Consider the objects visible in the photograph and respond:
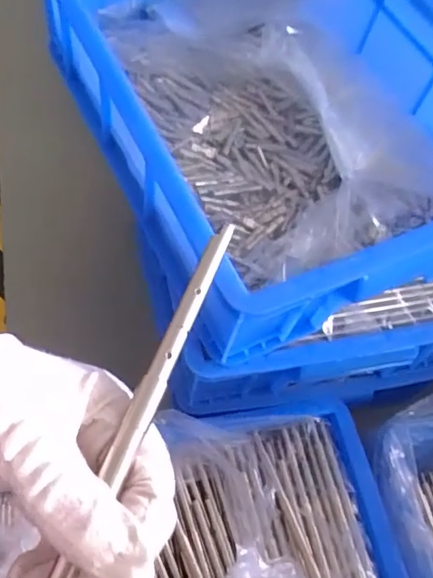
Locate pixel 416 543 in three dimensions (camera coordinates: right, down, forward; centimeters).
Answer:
(17.7, 22.8, 45.9)

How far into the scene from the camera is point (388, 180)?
470mm

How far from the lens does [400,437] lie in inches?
19.98

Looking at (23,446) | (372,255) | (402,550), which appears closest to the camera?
(23,446)

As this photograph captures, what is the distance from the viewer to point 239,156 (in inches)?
19.54

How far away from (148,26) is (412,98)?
0.254 m

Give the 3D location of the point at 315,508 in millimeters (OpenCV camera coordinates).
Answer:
(91, 203, 471)

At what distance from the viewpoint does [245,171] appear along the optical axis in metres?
0.485

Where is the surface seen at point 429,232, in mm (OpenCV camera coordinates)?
(137, -34, 363)

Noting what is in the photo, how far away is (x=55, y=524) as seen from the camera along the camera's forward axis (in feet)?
0.463

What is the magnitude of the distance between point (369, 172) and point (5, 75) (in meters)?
0.883

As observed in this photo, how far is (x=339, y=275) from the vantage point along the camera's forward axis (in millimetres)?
350

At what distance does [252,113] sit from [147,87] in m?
0.101

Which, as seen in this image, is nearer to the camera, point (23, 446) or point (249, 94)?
point (23, 446)

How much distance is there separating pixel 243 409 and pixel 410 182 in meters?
0.250

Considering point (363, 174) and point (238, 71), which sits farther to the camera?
point (238, 71)

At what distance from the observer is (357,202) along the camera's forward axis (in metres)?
0.458

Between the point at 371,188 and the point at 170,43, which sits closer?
the point at 371,188

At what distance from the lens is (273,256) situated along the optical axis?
1.412ft

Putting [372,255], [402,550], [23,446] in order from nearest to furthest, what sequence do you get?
[23,446] → [372,255] → [402,550]

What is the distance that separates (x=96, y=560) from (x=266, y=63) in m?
0.490

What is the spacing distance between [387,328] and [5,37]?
930 mm

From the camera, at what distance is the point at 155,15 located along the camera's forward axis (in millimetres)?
535
